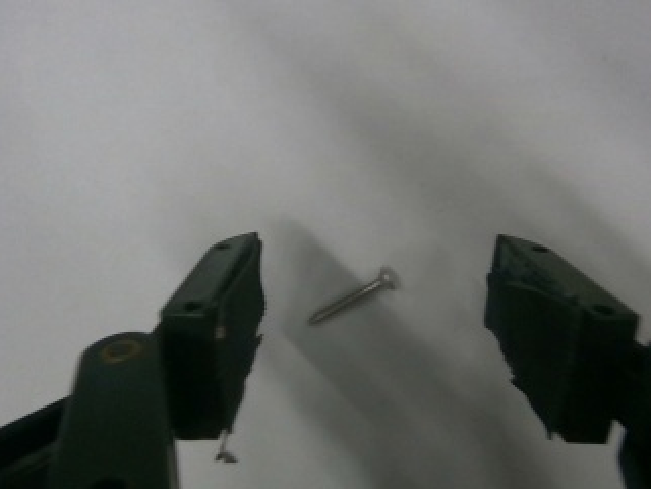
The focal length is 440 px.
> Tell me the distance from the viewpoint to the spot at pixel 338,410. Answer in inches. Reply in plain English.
It's 4.7 inches away.
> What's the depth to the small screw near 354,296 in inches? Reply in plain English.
It's roughly 4.7 inches from the lens.
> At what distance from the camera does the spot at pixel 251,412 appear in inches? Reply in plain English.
Somewhere near 4.8 inches.
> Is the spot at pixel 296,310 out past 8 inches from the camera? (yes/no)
no
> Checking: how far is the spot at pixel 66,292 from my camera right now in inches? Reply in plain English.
The spot at pixel 66,292 sits about 5.1 inches away.
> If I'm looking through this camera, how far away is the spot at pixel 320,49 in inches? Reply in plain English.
Around 5.1 inches.
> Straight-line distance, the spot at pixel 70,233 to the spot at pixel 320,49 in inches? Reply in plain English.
Estimated: 3.6 inches.
